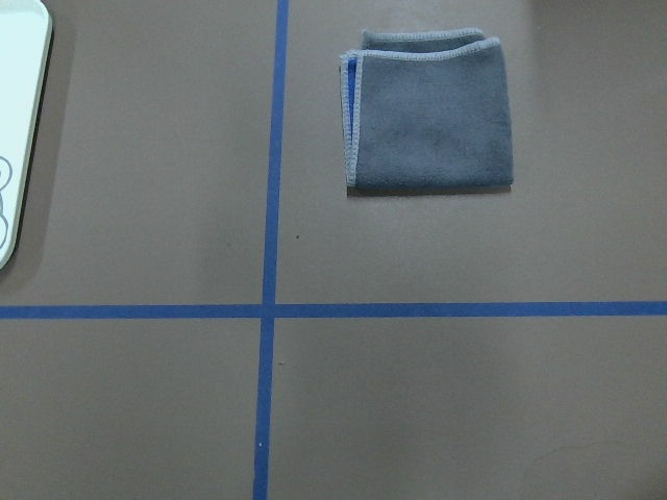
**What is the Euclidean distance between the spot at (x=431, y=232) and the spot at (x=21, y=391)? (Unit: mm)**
Roughly 328 mm

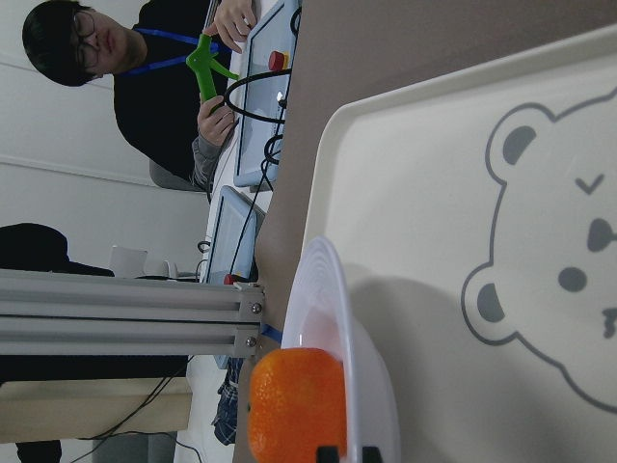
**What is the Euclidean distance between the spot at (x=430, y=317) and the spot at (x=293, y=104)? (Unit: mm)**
Roughly 269 mm

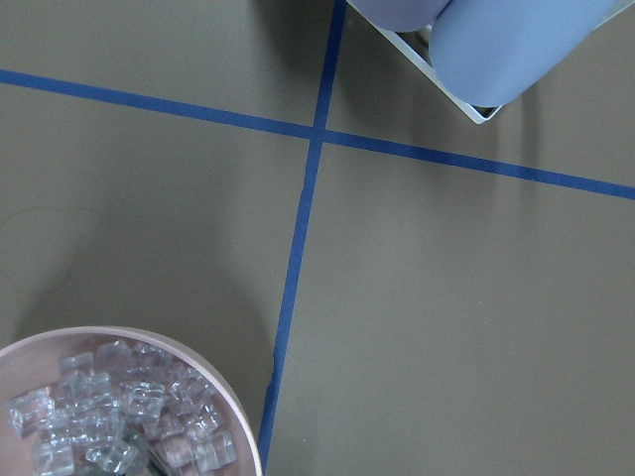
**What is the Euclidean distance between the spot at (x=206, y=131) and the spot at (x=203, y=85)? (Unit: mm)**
Roughly 36 mm

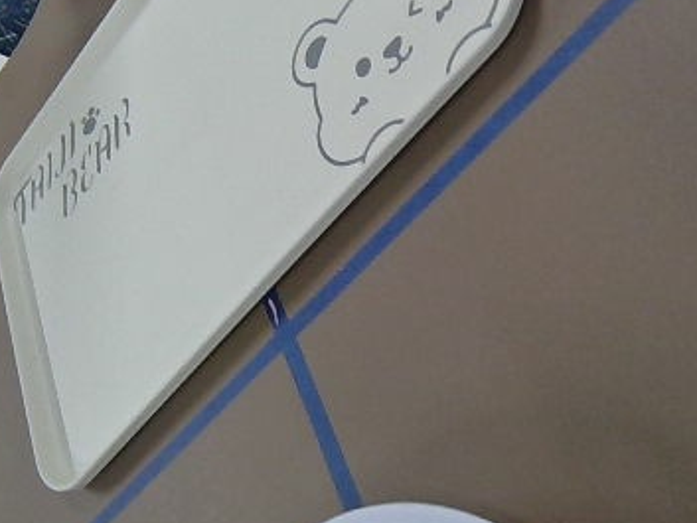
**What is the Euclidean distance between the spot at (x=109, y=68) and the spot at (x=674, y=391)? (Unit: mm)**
Roughly 442 mm

